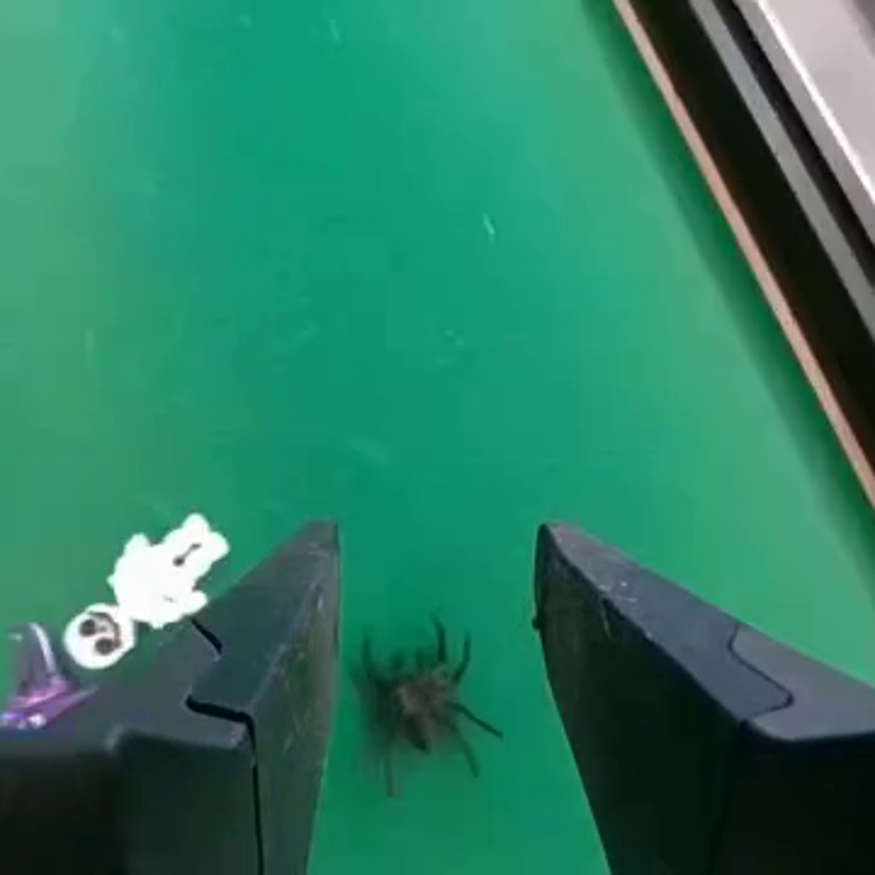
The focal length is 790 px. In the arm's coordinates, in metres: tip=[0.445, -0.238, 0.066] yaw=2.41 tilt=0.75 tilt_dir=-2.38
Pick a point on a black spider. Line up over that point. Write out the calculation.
Black spider: at (424, 693)
Going straight down, the gripper lands at: (410, 633)
Offset right in the picture ≈ 0.003 m
Offset up in the picture ≈ -0.012 m
Picture right, in the arm's axes = (cos(yaw), sin(yaw)) = (cos(2.41), sin(2.41)) = (-0.744, 0.668)
Picture up, in the arm's axes = (-sin(yaw), cos(yaw)) = (-0.668, -0.744)
Move = offset right × picture right + offset up × picture up = 0.003 × (-0.744, 0.668) + (-0.012) × (-0.668, -0.744) = (0.006, 0.011) m
Target = tip + move = (0.445, -0.238) + (0.006, 0.011) = (0.451, -0.227) m
Length of the move = √(0.006² + 0.011²) = 0.013 m
Already lined up (within 0.02 m)? 0.013 < 0.02, so yes
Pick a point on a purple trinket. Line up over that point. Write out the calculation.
Purple trinket: at (37, 696)
Going straight down, the gripper lands at: (410, 633)
Offset right in the picture ≈ -0.075 m
Offset up in the picture ≈ -0.014 m
Picture right, in the arm's axes = (cos(yaw), sin(yaw)) = (cos(2.41), sin(2.41)) = (-0.744, 0.668)
Picture up, in the arm's axes = (-sin(yaw), cos(yaw)) = (-0.668, -0.744)
Move = offset right × picture right + offset up × picture up = -0.075 × (-0.744, 0.668) + (-0.014) × (-0.668, -0.744) = (0.065, -0.040) m
Target = tip + move = (0.445, -0.238) + (0.065, -0.040) = (0.510, -0.278) m
Length of the move = √(0.065² + (-0.040)²) = 0.076 m
Already lined up (within 0.02 m)? 0.076 ≥ 0.02, so no
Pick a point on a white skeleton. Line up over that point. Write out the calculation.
White skeleton: at (166, 577)
Going straight down, the gripper lands at: (410, 633)
Offset right in the picture ≈ -0.050 m
Offset up in the picture ≈ 0.010 m
Picture right, in the arm's axes = (cos(yaw), sin(yaw)) = (cos(2.41), sin(2.41)) = (-0.744, 0.668)
Picture up, in the arm's axes = (-sin(yaw), cos(yaw)) = (-0.668, -0.744)
Move = offset right × picture right + offset up × picture up = -0.050 × (-0.744, 0.668) + 0.010 × (-0.668, -0.744) = (0.031, -0.041) m
Target = tip + move = (0.445, -0.238) + (0.031, -0.041) = (0.476, -0.279) m
Length of the move = √(0.031² + (-0.041)²) = 0.051 m
Already lined up (within 0.02 m)? 0.051 ≥ 0.02, so no
